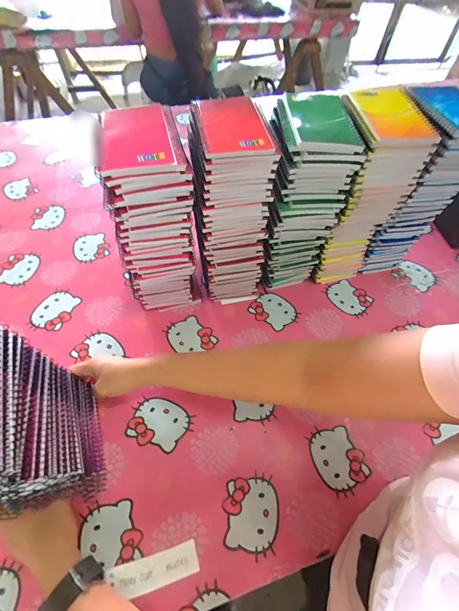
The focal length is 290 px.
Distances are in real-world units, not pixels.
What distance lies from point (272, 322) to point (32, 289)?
465 millimetres

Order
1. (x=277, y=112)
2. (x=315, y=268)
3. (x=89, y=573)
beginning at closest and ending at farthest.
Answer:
(x=89, y=573)
(x=277, y=112)
(x=315, y=268)

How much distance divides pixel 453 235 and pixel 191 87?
1293 mm

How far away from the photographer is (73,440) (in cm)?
35.0

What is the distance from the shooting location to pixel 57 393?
1.156 feet

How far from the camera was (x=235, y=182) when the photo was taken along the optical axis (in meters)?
0.354

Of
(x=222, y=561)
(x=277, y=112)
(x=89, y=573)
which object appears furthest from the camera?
(x=277, y=112)

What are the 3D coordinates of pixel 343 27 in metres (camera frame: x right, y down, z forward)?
(0.699, -1.710, 1.760)

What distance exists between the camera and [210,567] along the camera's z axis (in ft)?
1.147

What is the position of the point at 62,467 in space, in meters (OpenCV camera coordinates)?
(-0.184, 0.179, 0.317)

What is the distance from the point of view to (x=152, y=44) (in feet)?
4.161

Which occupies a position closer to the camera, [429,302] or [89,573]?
[89,573]

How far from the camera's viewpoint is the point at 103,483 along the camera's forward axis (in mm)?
389

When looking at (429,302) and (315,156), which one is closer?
(315,156)

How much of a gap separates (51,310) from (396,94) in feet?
2.174

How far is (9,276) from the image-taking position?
569 millimetres

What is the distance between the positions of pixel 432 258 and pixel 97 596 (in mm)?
776

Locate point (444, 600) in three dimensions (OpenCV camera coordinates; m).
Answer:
(0.133, 0.183, 0.178)

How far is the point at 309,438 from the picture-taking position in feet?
1.412

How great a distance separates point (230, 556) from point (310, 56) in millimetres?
2349

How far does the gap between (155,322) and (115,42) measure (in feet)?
5.348

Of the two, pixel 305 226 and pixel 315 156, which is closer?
pixel 315 156

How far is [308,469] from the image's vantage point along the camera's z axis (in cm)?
40.9
